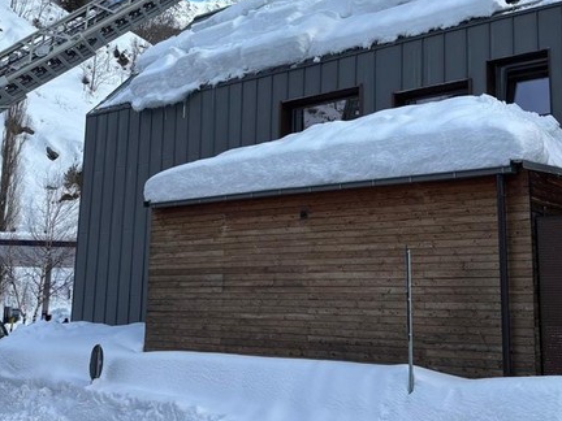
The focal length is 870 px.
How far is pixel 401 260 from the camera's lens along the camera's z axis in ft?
40.6

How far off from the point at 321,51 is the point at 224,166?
4.06m

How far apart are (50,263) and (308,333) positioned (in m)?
28.8

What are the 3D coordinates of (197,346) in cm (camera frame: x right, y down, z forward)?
(-140, 223, 1461)

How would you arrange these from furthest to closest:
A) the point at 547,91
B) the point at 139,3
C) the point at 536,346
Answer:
the point at 139,3, the point at 547,91, the point at 536,346

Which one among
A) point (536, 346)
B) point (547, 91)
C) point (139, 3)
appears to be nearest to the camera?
point (536, 346)

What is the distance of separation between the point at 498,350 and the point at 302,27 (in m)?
8.85

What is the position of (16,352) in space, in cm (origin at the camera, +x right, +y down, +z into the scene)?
(-512, 273, 1688)

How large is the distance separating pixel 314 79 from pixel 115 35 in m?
4.62

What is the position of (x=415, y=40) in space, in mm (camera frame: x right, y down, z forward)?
(2456, -3103, 15760)

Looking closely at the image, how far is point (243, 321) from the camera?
1402 centimetres

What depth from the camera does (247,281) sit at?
1414cm

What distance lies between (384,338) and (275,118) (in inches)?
264

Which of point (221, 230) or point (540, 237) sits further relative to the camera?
point (221, 230)

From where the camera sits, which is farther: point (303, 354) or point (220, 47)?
point (220, 47)

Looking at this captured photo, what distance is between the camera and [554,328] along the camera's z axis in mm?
11191

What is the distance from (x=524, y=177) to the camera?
37.8ft

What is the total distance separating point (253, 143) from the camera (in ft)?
59.3

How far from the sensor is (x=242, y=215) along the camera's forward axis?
14387mm

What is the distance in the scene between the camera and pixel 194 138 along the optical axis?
19.2 m

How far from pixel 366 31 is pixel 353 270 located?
226 inches

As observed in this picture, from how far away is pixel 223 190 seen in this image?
14532mm

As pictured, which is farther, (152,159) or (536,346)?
(152,159)
